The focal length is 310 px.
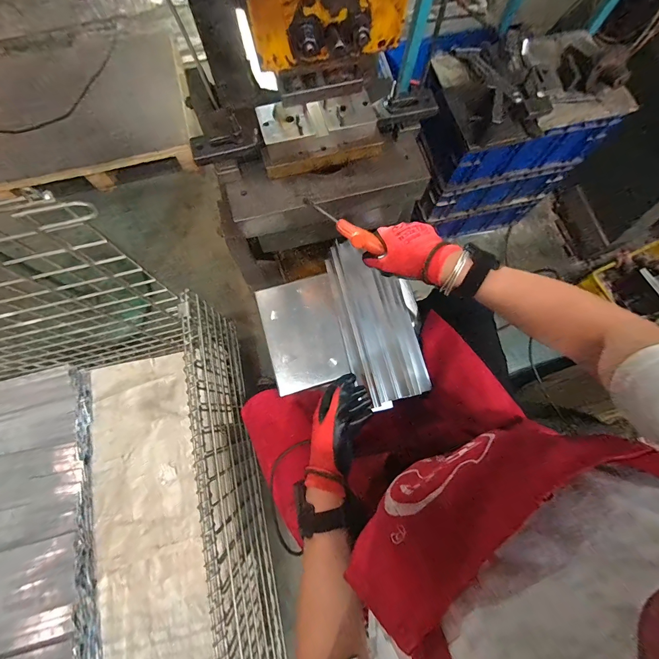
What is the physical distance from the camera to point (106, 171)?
3.970ft

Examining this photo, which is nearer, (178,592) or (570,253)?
(178,592)

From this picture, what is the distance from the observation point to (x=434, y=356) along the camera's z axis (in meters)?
0.58

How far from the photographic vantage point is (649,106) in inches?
36.97

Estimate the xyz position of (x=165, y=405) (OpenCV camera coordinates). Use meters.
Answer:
(-0.509, 0.235, 0.973)

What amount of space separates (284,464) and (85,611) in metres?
0.74

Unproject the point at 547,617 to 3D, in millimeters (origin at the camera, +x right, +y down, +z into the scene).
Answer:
(123, 163, 177)

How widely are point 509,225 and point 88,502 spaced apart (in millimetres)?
1732

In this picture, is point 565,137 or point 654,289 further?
point 654,289

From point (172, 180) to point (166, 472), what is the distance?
3.571 ft

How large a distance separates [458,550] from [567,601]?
66mm

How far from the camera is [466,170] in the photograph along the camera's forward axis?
910 mm

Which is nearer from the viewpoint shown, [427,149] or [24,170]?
[427,149]

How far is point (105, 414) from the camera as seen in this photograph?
3.106 ft

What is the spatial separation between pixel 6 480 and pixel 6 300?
77.0 cm

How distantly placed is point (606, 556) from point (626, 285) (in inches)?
50.75

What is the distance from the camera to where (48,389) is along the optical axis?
1.13 metres

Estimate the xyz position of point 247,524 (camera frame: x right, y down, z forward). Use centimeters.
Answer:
(-19.5, 46.4, 74.8)

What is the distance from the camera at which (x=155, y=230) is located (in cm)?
123.4

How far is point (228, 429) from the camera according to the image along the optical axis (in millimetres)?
781

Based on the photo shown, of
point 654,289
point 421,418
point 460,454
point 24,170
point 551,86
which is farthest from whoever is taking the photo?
point 24,170

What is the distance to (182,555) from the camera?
2.846ft

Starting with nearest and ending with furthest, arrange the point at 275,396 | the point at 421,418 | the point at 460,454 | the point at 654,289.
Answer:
the point at 460,454 → the point at 421,418 → the point at 275,396 → the point at 654,289
